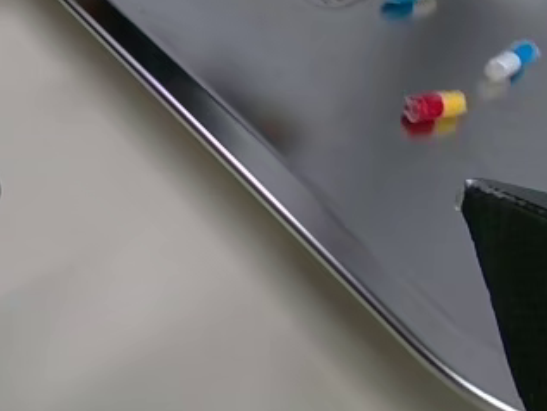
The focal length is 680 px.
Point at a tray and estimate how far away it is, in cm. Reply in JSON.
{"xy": [238, 2], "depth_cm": 23.8}
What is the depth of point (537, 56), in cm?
23.1
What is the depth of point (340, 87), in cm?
21.3
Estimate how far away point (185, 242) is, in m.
0.171
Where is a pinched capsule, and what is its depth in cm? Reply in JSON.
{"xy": [430, 106], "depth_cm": 19.9}
